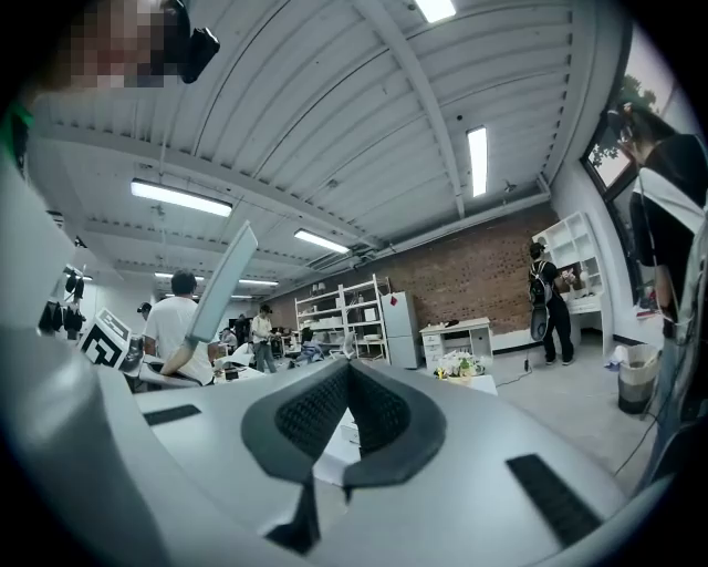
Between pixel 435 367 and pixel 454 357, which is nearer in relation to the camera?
pixel 454 357

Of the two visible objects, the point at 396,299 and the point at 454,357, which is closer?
the point at 454,357

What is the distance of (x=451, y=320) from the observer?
277.2 centimetres

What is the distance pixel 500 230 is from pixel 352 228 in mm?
2968

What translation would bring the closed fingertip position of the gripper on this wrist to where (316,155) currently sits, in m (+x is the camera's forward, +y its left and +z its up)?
(1.489, 0.368, 1.427)

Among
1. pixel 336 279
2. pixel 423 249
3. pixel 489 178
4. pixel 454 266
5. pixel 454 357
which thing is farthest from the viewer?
pixel 336 279

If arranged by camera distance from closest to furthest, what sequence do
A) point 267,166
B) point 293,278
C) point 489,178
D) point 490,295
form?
point 267,166, point 489,178, point 490,295, point 293,278

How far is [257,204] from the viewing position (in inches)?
84.58

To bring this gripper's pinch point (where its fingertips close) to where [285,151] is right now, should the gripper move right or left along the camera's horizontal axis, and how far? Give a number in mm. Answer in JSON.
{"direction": "left", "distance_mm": 681}

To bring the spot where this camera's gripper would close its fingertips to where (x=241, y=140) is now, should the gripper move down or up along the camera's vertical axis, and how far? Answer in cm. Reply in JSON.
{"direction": "up", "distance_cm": 142.8}

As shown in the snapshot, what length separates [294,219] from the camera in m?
2.693

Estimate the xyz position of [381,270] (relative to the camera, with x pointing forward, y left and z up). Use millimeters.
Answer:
(4126, -755, 215)

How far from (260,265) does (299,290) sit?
5.610ft

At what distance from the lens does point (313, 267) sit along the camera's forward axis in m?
4.601

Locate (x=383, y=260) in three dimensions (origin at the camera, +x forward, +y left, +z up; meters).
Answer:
(4.100, -0.808, 0.462)

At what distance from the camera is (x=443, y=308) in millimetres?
3183

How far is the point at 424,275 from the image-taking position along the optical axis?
3475 mm

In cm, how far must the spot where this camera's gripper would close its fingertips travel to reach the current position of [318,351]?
269.9

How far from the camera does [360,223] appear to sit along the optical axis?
3.131 m

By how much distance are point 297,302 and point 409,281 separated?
3.503 meters

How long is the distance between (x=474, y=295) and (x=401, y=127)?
3.052 meters

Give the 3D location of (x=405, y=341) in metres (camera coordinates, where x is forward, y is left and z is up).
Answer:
(3.011, -1.045, -1.192)

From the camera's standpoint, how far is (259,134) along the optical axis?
47.03 inches

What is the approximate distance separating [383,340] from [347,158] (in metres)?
3.152

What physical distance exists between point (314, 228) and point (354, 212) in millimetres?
843

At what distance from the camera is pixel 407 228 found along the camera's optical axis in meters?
3.576

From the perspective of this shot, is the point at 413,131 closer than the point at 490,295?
Yes
